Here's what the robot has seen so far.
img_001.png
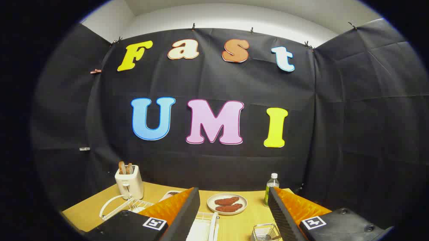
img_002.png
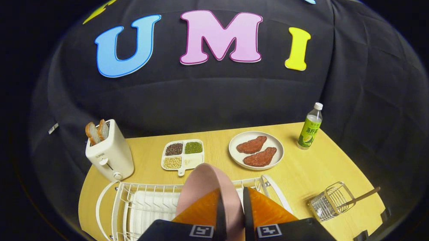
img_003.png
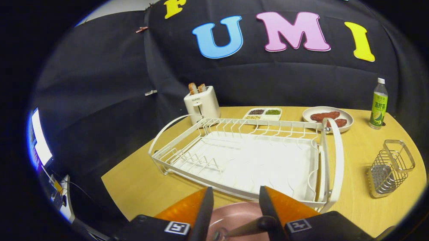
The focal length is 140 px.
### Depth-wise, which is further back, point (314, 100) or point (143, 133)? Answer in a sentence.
When point (314, 100) and point (143, 133) are compared by camera distance, the farther is point (143, 133).

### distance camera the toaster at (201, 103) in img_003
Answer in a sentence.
The camera sees the toaster at (201, 103) in img_003 at a depth of 562 millimeters.

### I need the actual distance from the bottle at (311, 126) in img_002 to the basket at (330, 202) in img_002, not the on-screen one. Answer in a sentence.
Taking depth into account, the bottle at (311, 126) in img_002 and the basket at (330, 202) in img_002 are 315 millimeters apart.

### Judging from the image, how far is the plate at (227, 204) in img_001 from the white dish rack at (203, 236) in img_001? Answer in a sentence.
A straight line from the plate at (227, 204) in img_001 to the white dish rack at (203, 236) in img_001 would be 258 millimeters long.

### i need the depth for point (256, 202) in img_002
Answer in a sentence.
The range from the camera to point (256, 202) in img_002 is 100 millimeters.

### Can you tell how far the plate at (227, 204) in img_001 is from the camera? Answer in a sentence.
The plate at (227, 204) in img_001 lies at roughly 565 millimeters from the camera.

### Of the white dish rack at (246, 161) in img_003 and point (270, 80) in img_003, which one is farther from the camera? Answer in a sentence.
Of the pair point (270, 80) in img_003 and the white dish rack at (246, 161) in img_003, the one farther out is point (270, 80) in img_003.

